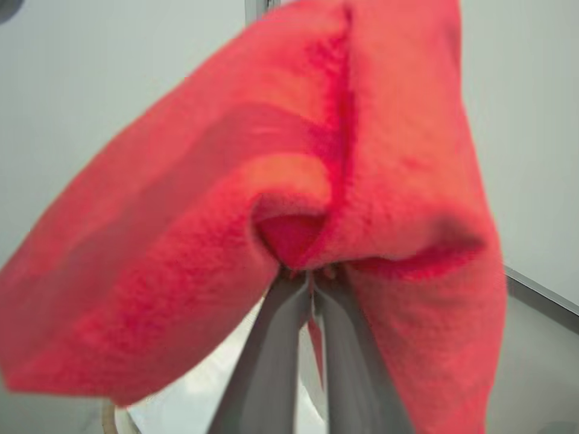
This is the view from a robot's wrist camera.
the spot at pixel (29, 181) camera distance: 40.9 cm
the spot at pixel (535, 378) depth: 48.3 cm
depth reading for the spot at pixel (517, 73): 38.8 cm
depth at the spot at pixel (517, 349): 52.0 cm
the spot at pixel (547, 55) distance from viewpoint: 35.6 cm
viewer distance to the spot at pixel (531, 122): 40.6 cm
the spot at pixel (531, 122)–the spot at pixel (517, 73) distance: 7.4 cm
